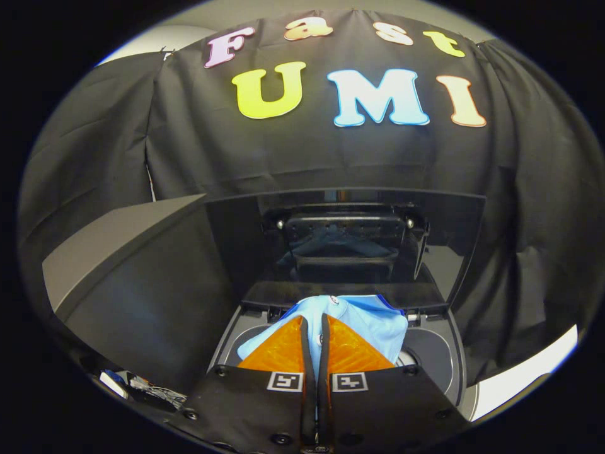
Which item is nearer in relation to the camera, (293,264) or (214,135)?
(293,264)

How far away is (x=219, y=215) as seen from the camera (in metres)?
0.262

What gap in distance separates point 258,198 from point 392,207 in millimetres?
152

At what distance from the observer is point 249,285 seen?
30.7cm

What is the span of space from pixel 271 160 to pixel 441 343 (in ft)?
2.753

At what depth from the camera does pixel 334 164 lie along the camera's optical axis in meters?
0.743

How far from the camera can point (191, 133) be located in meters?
0.742

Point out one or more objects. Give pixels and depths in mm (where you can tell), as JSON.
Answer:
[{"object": "light blue garment", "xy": [365, 318]}, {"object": "lid", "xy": [352, 239], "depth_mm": 237}, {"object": "washing machine", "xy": [447, 359], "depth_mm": 173}]

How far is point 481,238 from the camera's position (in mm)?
670

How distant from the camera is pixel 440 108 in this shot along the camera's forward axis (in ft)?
1.687

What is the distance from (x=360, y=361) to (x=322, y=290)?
0.703ft

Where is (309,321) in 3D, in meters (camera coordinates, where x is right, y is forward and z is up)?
(0.004, 0.123, -0.072)

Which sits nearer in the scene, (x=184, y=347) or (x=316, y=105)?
(x=184, y=347)

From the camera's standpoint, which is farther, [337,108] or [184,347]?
[337,108]

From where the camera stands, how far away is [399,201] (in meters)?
0.203

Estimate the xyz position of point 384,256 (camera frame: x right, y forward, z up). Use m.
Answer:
(0.102, 0.239, -0.042)

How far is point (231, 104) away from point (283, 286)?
2.854 feet

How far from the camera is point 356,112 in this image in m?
0.630
